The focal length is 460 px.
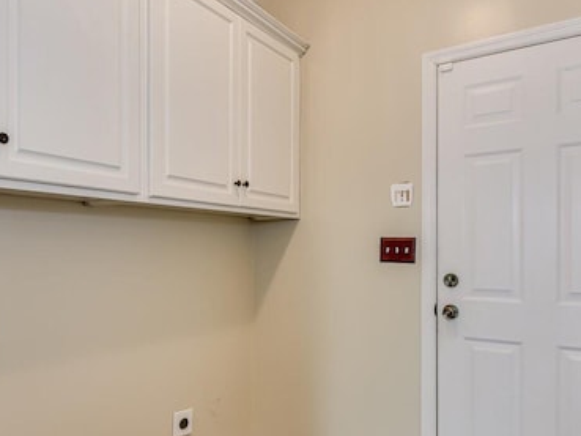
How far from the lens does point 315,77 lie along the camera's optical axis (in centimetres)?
250

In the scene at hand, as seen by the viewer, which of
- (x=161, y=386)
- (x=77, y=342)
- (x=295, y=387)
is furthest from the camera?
(x=295, y=387)

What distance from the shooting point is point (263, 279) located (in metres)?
2.58

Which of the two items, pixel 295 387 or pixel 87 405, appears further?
pixel 295 387

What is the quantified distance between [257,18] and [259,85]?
12.0 inches

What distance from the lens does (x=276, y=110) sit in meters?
2.34

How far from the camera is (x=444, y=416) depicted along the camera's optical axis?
2072 millimetres

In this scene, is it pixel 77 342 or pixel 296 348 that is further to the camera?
pixel 296 348

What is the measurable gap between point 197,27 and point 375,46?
0.91 m

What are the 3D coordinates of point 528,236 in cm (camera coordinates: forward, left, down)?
(194, -96, 8)

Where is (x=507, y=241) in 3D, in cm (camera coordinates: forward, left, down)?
(199, -90, 10)

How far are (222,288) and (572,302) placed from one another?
1.54 m

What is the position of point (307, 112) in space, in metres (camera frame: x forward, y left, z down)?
(2.51, -0.08, -0.56)

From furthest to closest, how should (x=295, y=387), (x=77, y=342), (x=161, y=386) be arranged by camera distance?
(x=295, y=387) → (x=161, y=386) → (x=77, y=342)

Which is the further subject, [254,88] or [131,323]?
[254,88]

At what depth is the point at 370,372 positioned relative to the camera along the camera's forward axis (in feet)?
7.37

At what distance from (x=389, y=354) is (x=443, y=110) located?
3.78 feet

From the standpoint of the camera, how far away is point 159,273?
2.01 metres

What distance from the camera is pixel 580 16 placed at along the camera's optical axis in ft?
6.25

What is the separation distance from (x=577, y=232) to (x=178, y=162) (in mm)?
1566

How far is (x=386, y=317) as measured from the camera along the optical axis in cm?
223

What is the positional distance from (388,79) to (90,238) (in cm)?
154

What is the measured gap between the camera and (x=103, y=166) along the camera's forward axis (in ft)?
4.89
